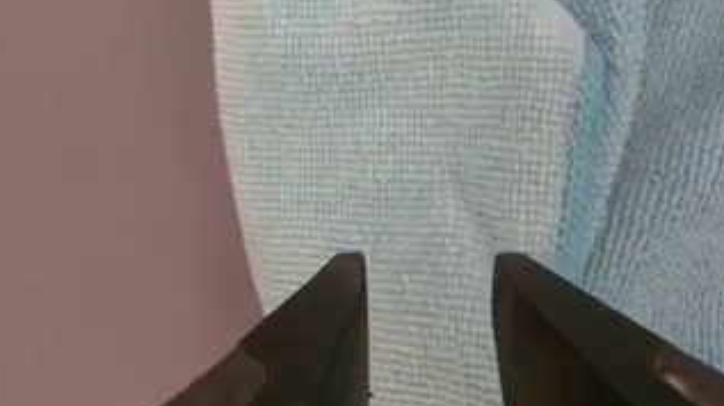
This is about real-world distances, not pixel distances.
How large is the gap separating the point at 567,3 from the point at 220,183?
0.091 m

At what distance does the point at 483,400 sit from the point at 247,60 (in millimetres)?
76

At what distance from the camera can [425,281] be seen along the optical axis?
0.444ft

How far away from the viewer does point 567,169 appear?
0.410 ft

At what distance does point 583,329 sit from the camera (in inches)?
3.14

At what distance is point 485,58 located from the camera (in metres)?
0.126

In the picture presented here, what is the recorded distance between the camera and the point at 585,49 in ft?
0.405

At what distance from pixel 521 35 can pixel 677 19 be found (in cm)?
4.5

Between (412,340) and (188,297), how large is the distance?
0.225ft

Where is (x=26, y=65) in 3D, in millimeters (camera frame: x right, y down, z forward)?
(-82, -34, 177)

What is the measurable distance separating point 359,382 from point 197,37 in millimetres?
111

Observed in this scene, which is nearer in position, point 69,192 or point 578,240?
point 578,240

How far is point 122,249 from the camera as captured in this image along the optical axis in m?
0.181

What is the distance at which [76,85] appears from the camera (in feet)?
0.581

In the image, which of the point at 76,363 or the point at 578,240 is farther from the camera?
the point at 76,363

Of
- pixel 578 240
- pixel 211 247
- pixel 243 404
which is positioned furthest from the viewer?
pixel 211 247

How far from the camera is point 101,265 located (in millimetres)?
182

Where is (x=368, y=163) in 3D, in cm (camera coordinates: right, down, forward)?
(0.1, -0.8, 13.7)

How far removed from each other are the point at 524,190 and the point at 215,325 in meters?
0.090

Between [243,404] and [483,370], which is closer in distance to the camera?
[243,404]

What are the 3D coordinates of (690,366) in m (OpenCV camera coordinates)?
(0.031, 0.016, 0.072)

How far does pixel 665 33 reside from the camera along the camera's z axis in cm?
14.7

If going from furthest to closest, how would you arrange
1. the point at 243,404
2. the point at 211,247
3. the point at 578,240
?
the point at 211,247 > the point at 578,240 > the point at 243,404
